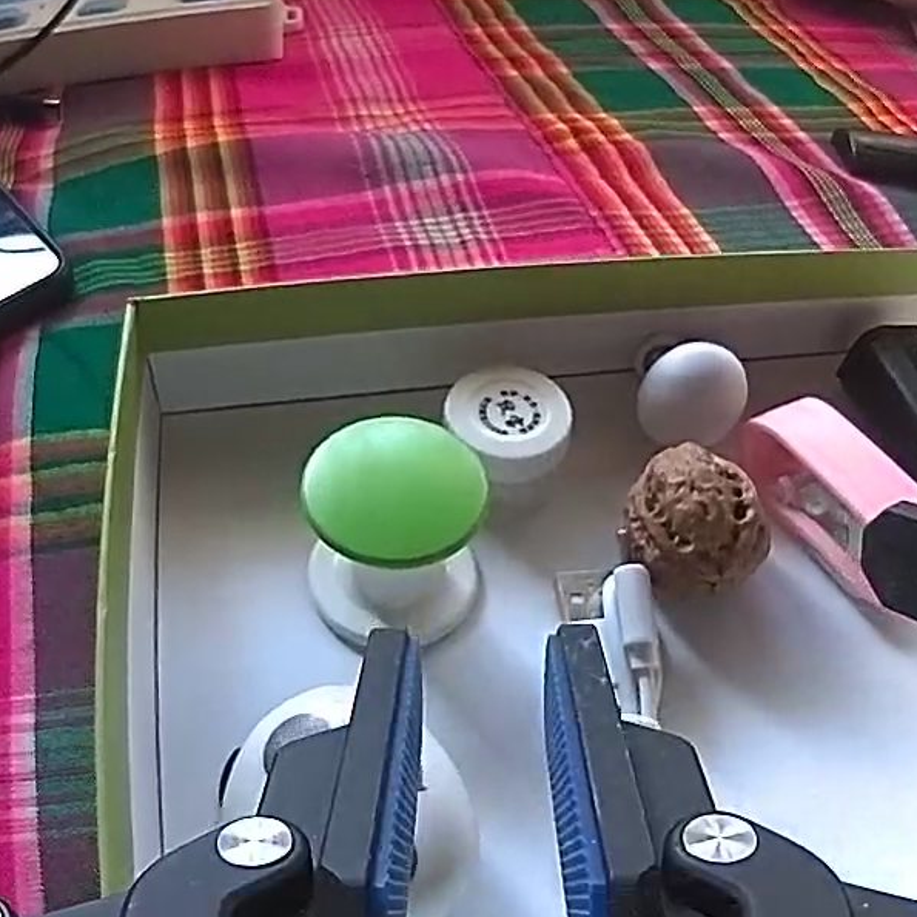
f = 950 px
### If x were measured leftward from the right edge, which of the box at pixel (834, 718) and the image centre would have the higher x, the centre or the object?
the centre

### Which direction of camera yaw, right or left, would take the box at pixel (834, 718) farther from the middle of the image?
left

